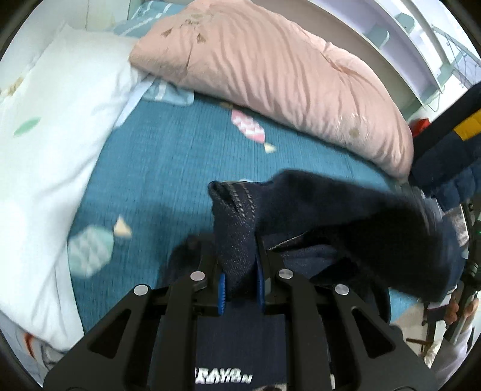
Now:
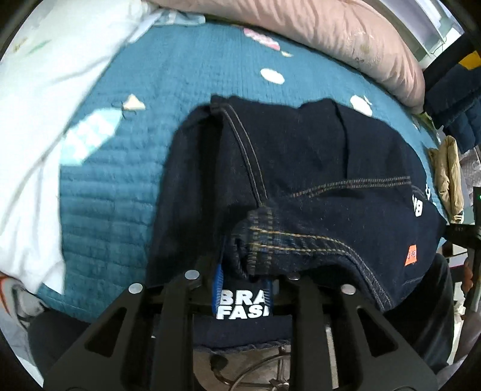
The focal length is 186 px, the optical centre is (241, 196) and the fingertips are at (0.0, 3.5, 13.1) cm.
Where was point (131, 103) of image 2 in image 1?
[120, 228]
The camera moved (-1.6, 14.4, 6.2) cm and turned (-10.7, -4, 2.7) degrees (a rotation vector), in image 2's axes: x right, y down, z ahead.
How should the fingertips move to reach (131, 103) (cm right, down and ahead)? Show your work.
Match in image 1: (120, 228)
Lens distortion: too large to triangulate
Depth ≈ 20.9 cm
Right of the camera ≈ -15.9 cm
Down from the camera ≈ -13.4 cm
From the fingertips = (right, down, depth) − fingertips = (-15.9, -13.4, 20.9) − (0.0, 3.5, 13.1) = (-15.9, -16.9, 7.8) cm
Would the fingertips close on that exact spot? no
